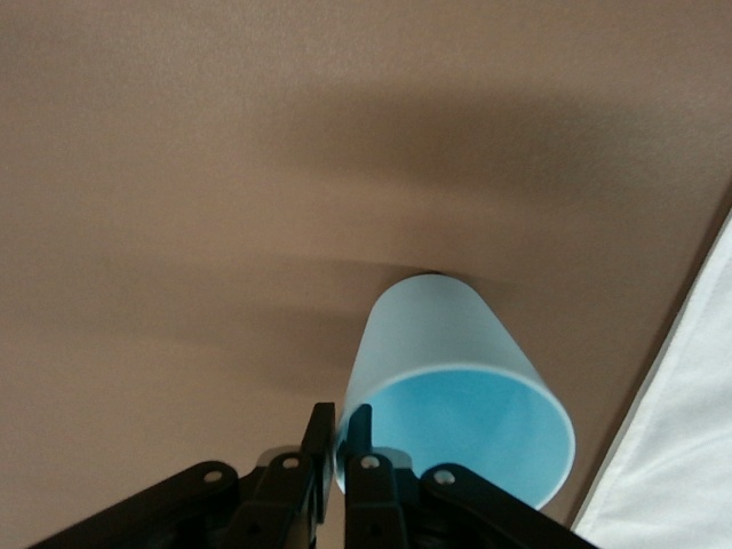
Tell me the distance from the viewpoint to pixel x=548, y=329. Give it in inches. about 8.4 in
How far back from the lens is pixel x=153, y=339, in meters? about 0.223 m
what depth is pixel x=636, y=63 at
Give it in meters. about 0.170 m
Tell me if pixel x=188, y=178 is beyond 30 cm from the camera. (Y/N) N
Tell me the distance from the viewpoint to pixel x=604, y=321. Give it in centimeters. about 21.2 cm
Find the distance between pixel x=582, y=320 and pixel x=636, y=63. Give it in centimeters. about 11.2 cm
